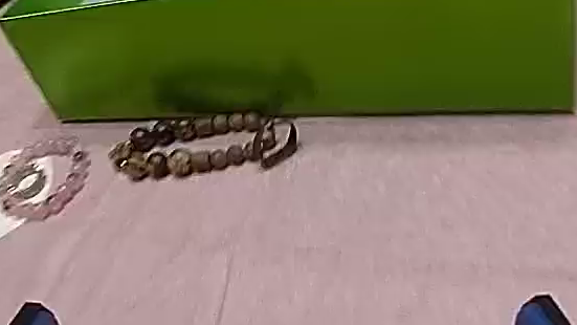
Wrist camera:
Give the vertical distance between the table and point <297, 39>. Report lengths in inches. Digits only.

1.8

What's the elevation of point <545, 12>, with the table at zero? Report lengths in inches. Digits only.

2.1

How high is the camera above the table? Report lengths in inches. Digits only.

7.8

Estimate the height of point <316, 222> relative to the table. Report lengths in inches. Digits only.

0.0

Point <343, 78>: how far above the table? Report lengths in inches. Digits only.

0.9

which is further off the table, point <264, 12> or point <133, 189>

point <264, 12>

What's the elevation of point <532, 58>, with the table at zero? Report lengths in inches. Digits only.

1.2

